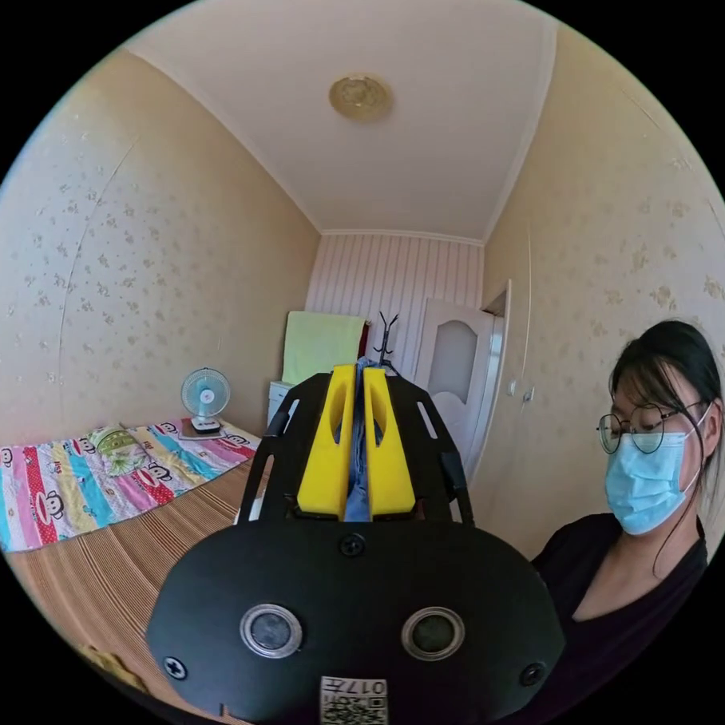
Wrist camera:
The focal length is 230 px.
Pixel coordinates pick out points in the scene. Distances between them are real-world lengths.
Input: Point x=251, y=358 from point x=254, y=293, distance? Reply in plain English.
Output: Measured point to point, point x=251, y=358 and point x=254, y=293 are 0.66 meters apart.
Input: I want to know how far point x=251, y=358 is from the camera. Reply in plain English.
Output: Point x=251, y=358 appears at a camera distance of 2.18 meters.
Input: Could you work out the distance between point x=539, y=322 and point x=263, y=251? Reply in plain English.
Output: The segment joining point x=539, y=322 and point x=263, y=251 has a length of 2.44 meters.
